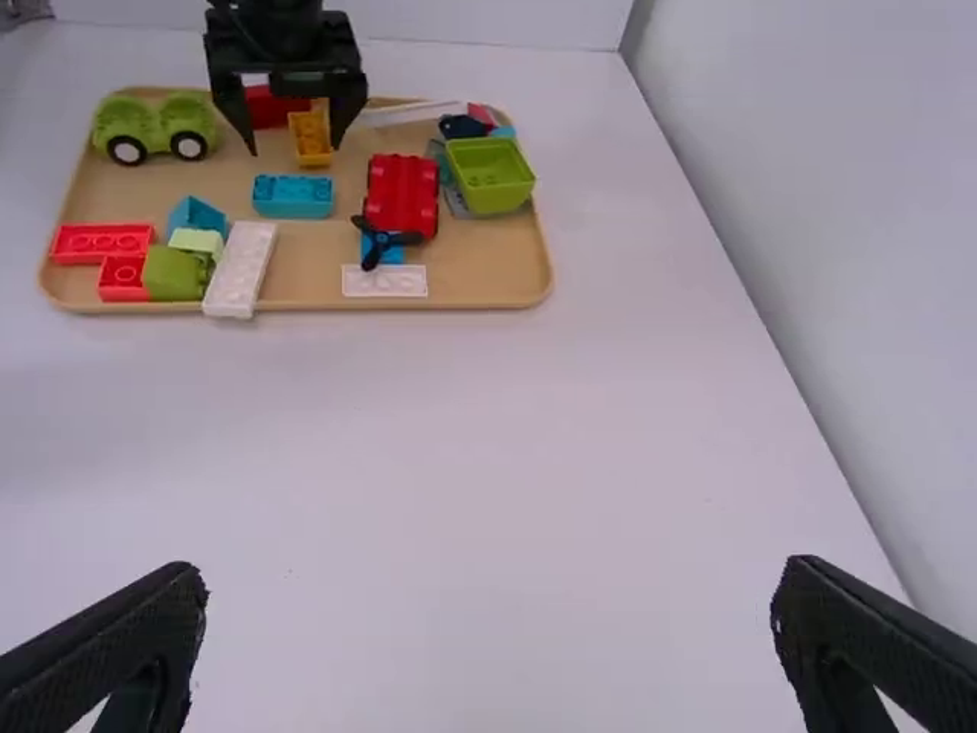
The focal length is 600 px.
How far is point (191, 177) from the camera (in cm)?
50.8
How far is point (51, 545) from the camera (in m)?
0.333
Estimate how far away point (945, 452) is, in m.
0.390
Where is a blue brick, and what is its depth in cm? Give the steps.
Pixel: (280, 197)
Edges: (252, 196), (332, 196)
Size in the image = 332 - 252 = 80 px
Real size ≈ 6.2 cm
Distance = focal length * real size / size in the image = 600 * 6.2 / 80 = 46.5 cm
